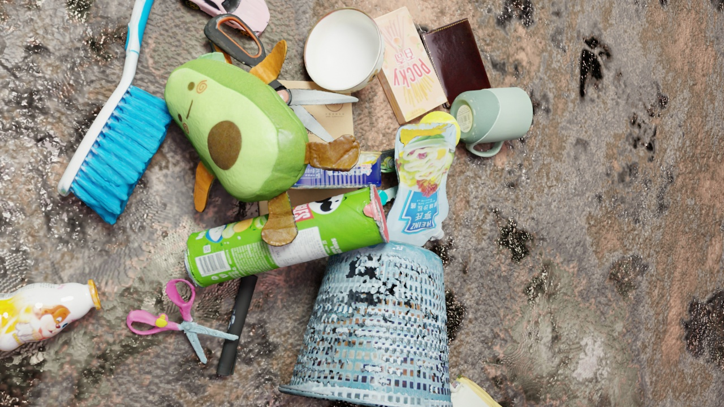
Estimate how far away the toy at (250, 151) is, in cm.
58.2
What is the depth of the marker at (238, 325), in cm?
67.1
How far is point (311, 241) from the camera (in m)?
0.582
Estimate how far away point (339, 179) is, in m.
0.669
